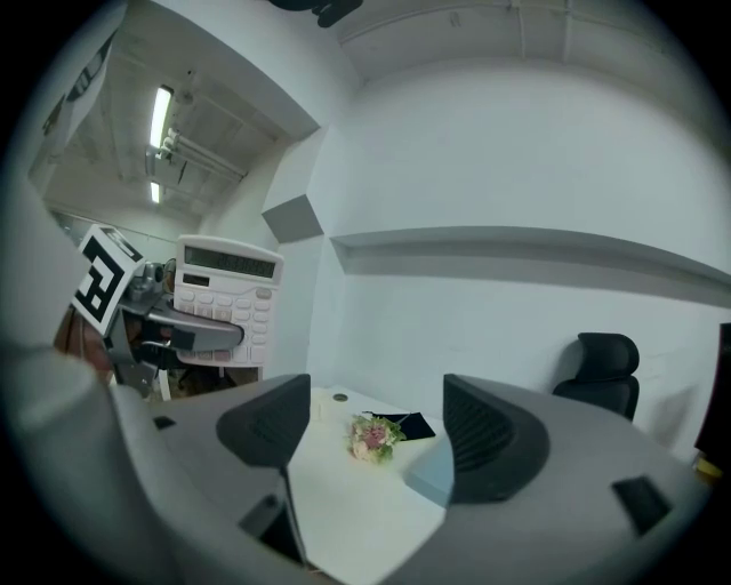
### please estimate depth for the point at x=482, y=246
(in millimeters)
625 mm

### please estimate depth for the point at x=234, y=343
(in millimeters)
158 mm

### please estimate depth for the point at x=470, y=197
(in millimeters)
520 mm

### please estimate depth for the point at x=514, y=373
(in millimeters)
506 mm

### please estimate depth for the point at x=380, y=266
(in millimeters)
834 mm

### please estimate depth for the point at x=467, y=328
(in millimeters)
619 mm

